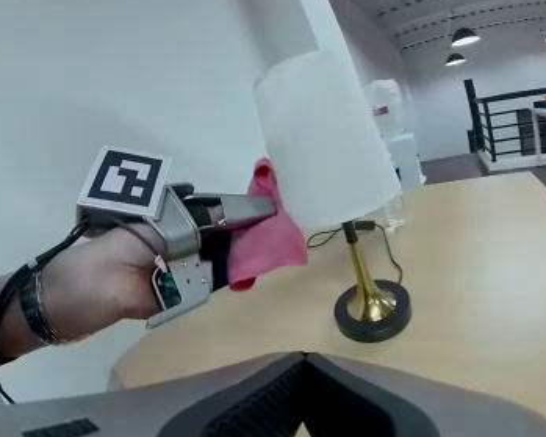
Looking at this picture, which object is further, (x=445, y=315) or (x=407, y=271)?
(x=407, y=271)

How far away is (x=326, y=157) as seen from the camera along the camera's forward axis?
0.742 feet

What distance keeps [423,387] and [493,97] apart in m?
3.931

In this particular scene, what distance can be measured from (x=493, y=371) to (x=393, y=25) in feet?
19.073

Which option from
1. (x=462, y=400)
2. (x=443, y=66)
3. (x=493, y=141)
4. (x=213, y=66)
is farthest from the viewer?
(x=443, y=66)

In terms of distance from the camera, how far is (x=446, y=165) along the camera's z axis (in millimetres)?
3529

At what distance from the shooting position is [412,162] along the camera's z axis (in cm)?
169.2

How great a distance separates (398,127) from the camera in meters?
1.698

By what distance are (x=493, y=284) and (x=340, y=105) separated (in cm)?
38.0

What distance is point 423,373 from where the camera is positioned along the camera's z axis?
223mm

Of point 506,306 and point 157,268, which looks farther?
point 506,306

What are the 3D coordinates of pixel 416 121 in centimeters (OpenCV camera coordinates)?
(315.4, -224.7, 447.0)

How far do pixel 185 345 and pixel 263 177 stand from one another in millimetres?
442

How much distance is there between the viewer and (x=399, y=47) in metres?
4.176

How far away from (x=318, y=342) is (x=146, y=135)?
0.759 metres

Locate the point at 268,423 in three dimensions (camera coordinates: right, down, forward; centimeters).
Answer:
(-0.4, 7.8, 7.2)

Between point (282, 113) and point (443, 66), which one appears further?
point (443, 66)

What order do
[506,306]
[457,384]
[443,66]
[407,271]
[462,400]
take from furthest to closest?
[443,66]
[407,271]
[506,306]
[457,384]
[462,400]

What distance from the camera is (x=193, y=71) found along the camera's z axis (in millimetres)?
848

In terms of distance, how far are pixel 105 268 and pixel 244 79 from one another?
1.134 m

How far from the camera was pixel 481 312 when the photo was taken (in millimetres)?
252

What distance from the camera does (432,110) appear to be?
13.901 ft

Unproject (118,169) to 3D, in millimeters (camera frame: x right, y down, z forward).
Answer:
(-131, -41, 183)
